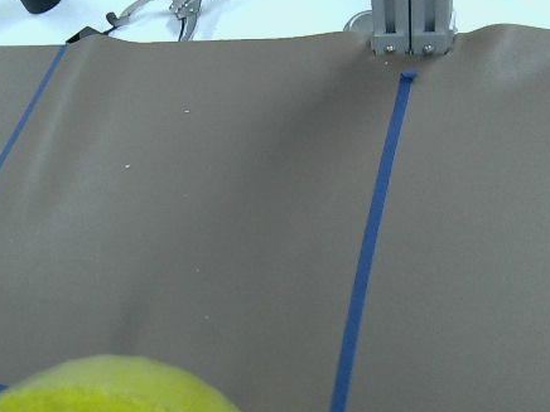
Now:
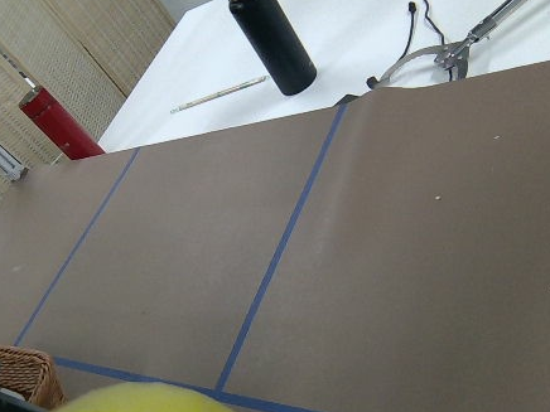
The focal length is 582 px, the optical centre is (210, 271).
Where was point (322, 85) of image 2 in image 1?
[70, 6]
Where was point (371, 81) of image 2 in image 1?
[110, 16]
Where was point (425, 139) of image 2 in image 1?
[131, 101]
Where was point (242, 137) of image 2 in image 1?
out of view
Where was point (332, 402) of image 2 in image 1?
[1, 370]
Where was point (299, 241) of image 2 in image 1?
out of view
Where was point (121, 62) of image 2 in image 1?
out of view
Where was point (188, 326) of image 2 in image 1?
out of view
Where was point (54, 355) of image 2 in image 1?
out of view
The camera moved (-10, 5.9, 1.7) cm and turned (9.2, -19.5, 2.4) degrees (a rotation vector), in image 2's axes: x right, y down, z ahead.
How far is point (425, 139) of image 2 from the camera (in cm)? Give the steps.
Same point in image 1: (131, 101)
Lens distortion: small
Corrected for the turn = (131, 101) rotated by (-9.2, 19.5, -2.4) degrees = (326, 197)
Disparity in x = 326 - 425 = -99 px
Pixels from centre = 326 - 210 = 116 px
Depth = (focal length * move right - pixels from centre * move ahead) / disparity = (582 * (-10) - 116 * 1.7) / (-99) = (-5820 - 197.2) / (-99) = -6017.2 / (-99) = 60.8 cm
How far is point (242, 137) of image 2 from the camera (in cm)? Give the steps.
Same point in image 1: out of view, so can't triangulate
Depth by eye ~ 82.1 cm
